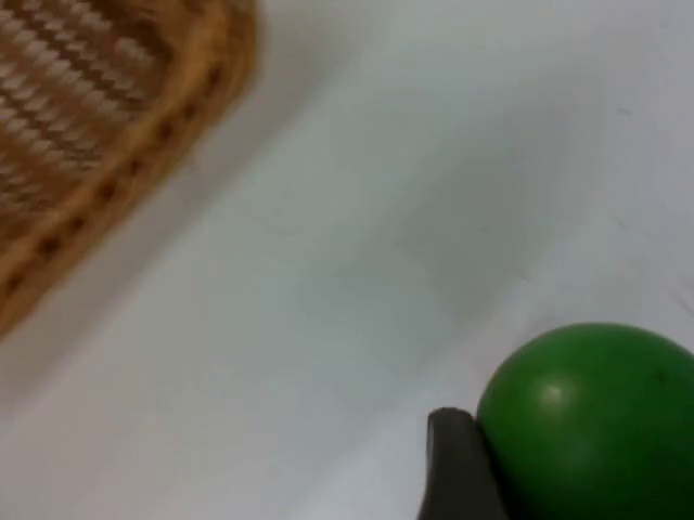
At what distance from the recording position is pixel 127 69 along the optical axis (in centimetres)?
34.5

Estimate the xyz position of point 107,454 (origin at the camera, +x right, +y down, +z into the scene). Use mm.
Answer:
(-126, 93, 352)

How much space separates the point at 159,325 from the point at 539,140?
23.4cm

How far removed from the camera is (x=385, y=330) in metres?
0.359

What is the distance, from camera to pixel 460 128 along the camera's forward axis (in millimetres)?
373

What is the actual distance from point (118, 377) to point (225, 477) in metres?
0.078

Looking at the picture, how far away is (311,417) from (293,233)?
10.1 centimetres

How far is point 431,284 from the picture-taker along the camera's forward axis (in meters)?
0.362

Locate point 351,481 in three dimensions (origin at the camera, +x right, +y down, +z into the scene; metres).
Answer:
(0.003, 0.107, 0.349)

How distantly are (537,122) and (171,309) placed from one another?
0.228m

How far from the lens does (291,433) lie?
35.2 centimetres

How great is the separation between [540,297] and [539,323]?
0.014 m

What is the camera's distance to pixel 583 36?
1.245 feet

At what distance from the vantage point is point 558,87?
0.376 metres

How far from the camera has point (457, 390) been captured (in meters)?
0.354

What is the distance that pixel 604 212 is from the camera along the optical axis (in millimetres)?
366

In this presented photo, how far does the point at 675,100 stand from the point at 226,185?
0.840ft

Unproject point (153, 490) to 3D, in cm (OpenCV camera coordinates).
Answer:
(-10.1, 11.1, 35.0)
